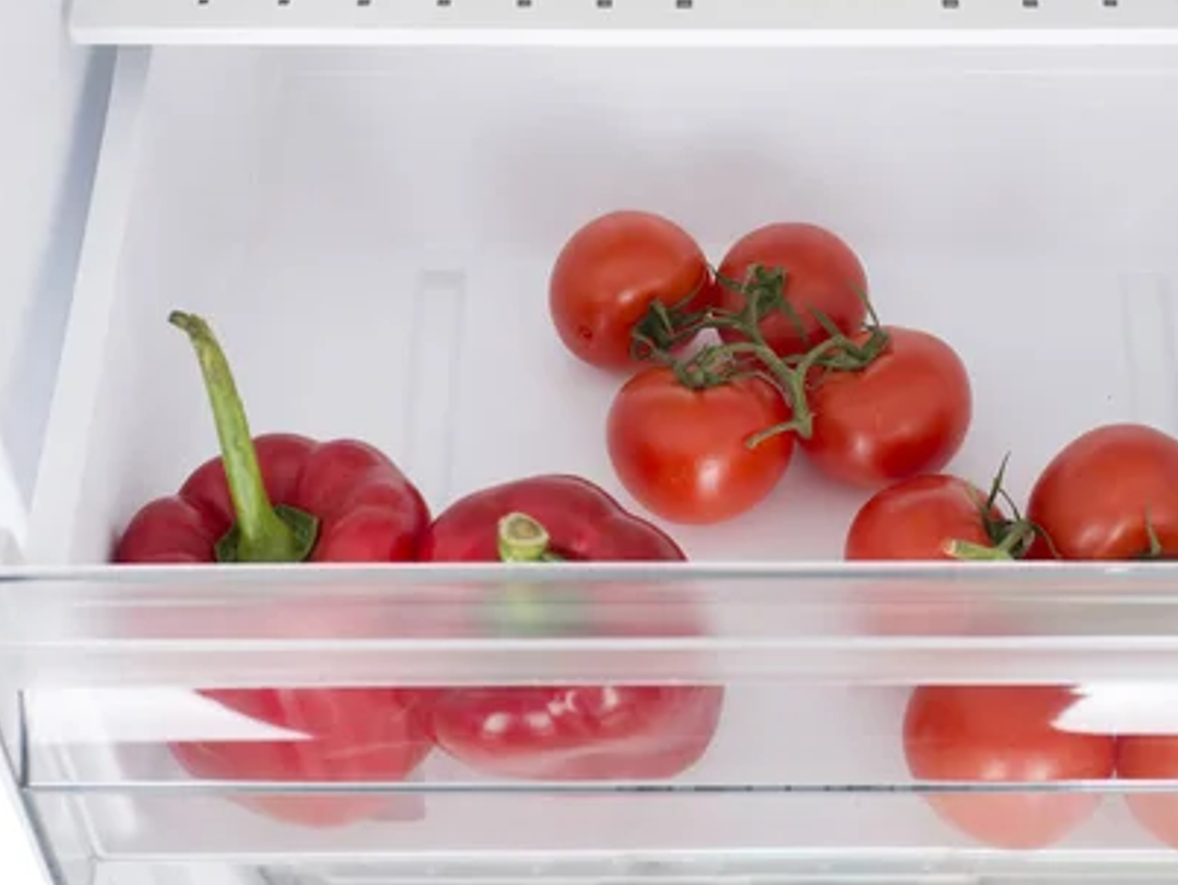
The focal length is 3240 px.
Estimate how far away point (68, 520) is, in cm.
91.2
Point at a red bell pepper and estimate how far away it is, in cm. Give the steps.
Position in the image: (291, 528)
Edges: (203, 323), (344, 821)
Span in pixels = √((344 − 203)² + (821 − 323)²) = 518 px
Actual span ≈ 15.1 cm
Depth = focal length × actual span / span in pixels = 3240 × 15.1 / 518 = 94.4 cm
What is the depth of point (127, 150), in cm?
97.2
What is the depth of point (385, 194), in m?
1.09
